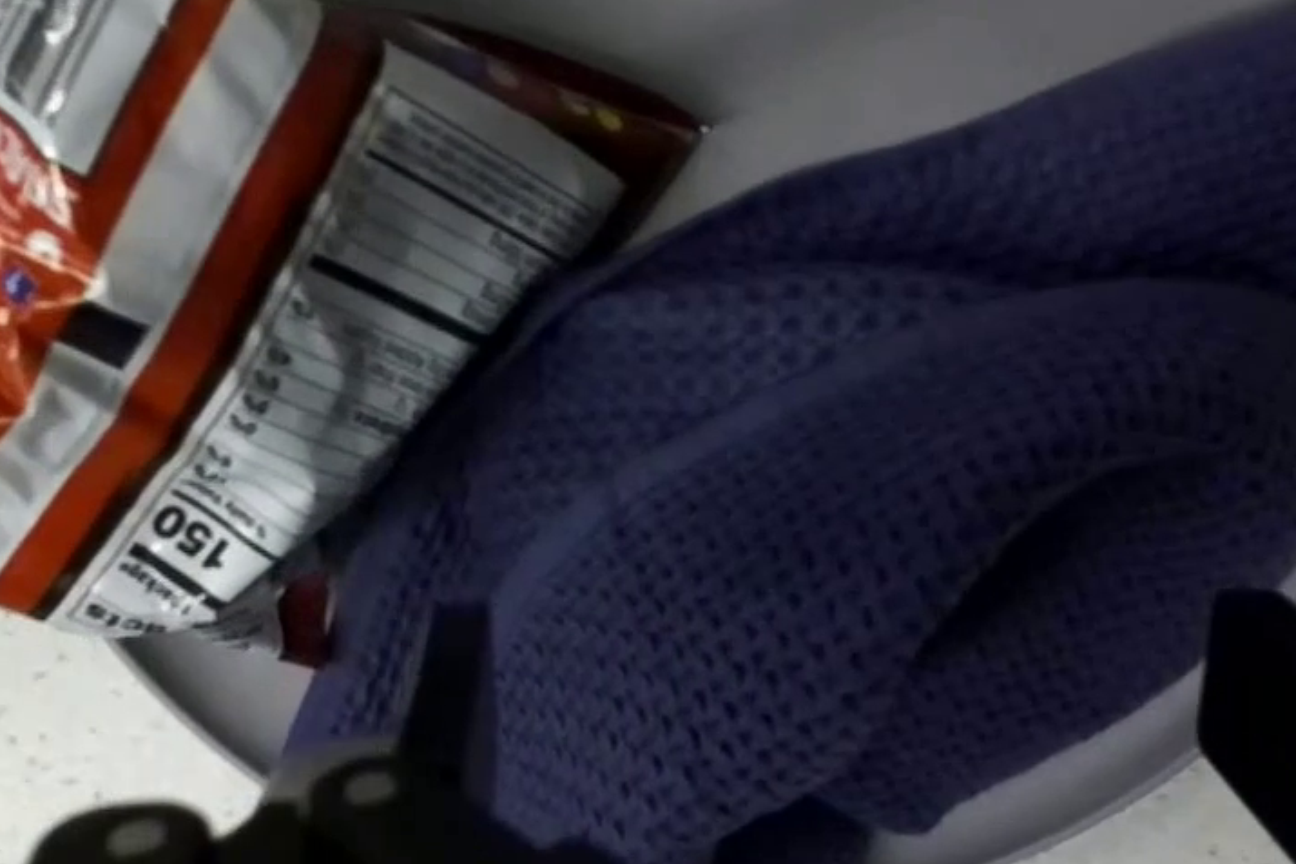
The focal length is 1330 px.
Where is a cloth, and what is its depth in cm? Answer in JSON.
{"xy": [807, 553], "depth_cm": 18.2}
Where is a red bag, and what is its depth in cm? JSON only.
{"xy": [118, 299], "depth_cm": 18.0}
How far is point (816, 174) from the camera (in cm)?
20.6
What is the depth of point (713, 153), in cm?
23.0
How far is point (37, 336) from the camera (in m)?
0.181
